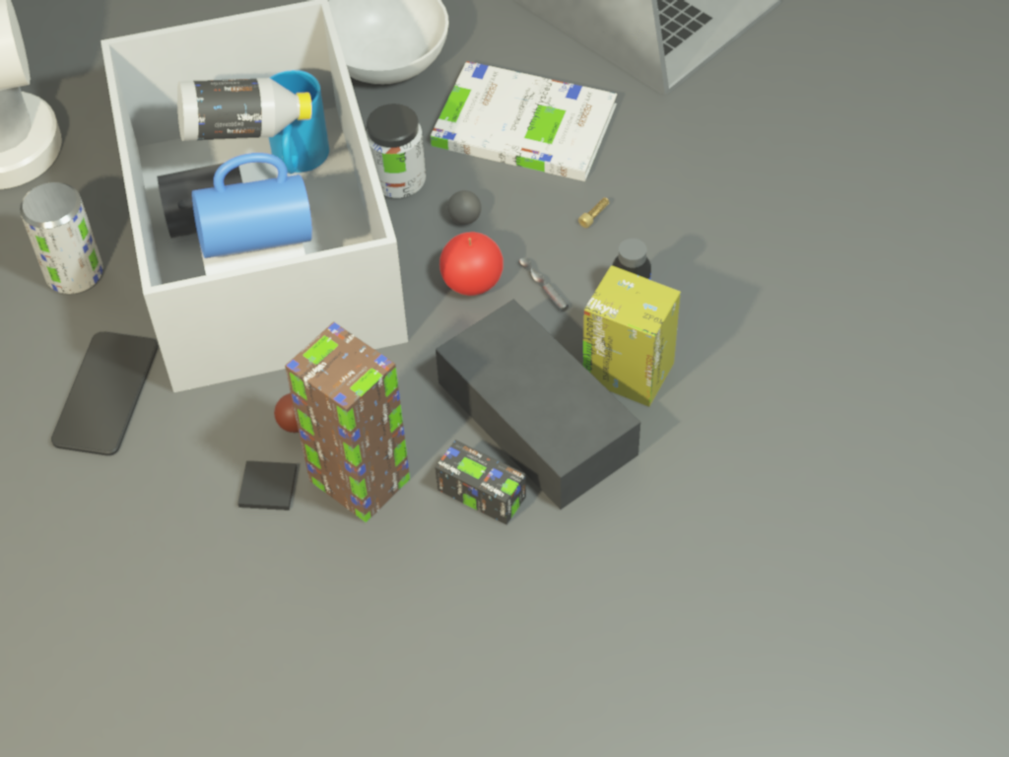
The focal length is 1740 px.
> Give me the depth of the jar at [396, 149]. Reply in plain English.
Roughly 197 centimetres.
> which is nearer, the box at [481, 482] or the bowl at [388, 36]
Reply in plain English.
Closer: the box
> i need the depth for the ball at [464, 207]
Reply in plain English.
Roughly 198 centimetres.
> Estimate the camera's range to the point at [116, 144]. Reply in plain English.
Looks like 210 centimetres.
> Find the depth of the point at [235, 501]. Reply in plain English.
180 centimetres from the camera.
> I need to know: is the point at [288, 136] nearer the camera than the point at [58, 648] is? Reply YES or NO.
NO
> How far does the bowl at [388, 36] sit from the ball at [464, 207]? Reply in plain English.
Approximately 33 centimetres.
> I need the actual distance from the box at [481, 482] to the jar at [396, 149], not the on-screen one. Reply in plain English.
It's about 44 centimetres.
